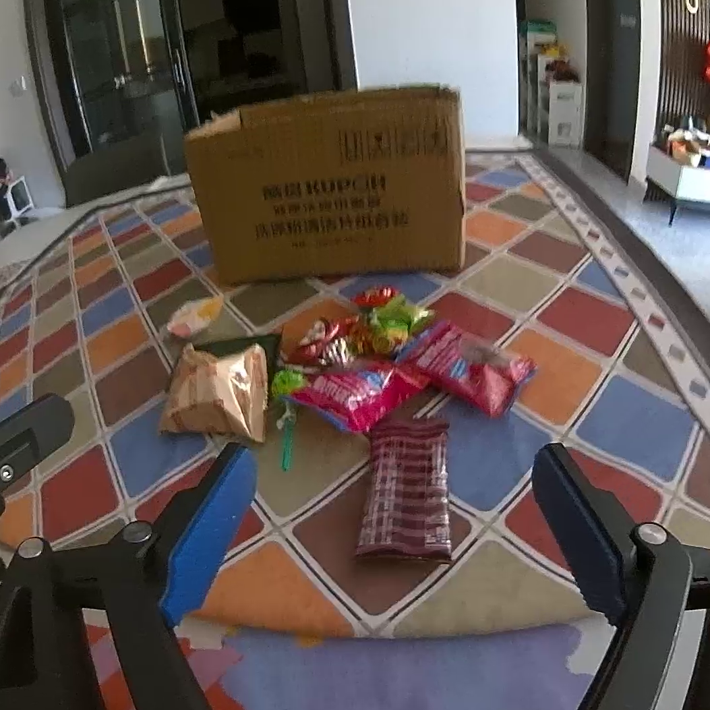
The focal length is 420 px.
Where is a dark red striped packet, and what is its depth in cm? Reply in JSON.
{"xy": [405, 522], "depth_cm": 18.1}
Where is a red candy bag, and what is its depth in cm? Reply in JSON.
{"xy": [487, 376], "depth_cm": 24.7}
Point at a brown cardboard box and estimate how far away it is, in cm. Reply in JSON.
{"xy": [334, 181], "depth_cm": 31.5}
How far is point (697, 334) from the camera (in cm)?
27.5
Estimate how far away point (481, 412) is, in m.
0.245
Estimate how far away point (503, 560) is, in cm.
16.7
